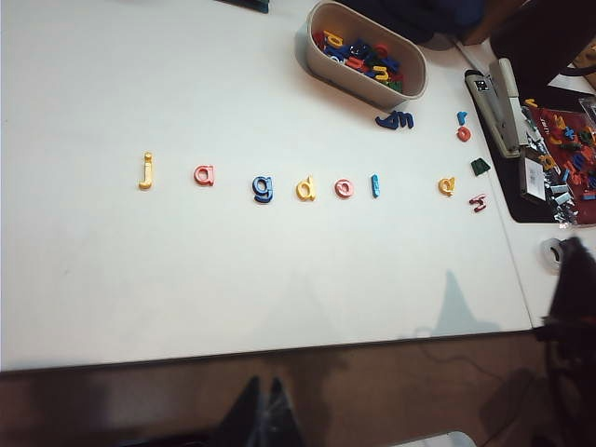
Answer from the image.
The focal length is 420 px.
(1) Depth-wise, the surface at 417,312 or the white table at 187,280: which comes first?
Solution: white table at 187,280
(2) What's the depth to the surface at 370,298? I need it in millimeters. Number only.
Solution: 506
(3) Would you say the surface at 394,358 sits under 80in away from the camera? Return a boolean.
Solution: true
